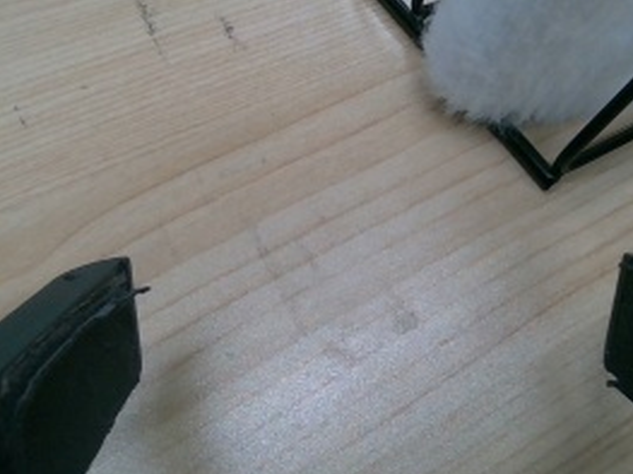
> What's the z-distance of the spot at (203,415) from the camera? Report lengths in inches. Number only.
4.3
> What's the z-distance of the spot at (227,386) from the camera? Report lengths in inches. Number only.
4.4
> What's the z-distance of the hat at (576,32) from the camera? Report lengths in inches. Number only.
4.4
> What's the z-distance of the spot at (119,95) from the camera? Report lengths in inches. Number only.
5.9
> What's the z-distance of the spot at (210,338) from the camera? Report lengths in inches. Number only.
4.6
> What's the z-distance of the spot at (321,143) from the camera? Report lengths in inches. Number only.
5.5
